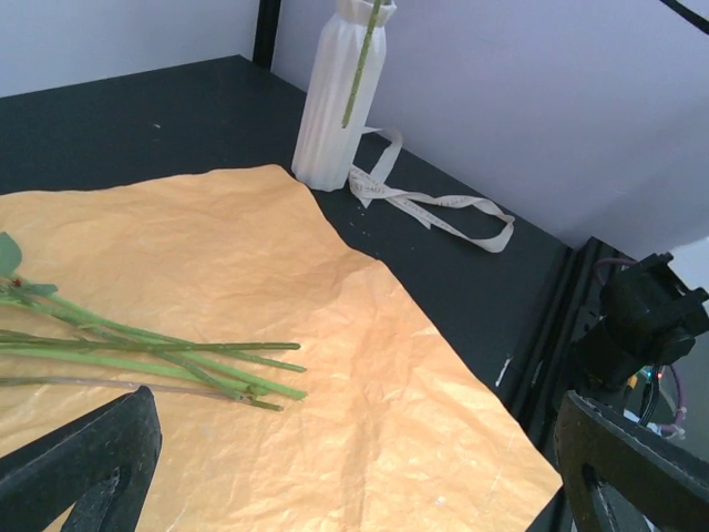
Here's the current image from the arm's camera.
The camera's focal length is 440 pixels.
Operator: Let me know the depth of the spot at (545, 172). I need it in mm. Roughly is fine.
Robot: roughly 726 millimeters
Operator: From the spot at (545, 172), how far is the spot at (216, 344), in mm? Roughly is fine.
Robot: roughly 604 millimeters
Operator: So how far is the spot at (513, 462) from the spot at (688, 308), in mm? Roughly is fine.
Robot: roughly 206 millimeters
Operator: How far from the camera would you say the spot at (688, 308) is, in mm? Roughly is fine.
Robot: roughly 380 millimeters
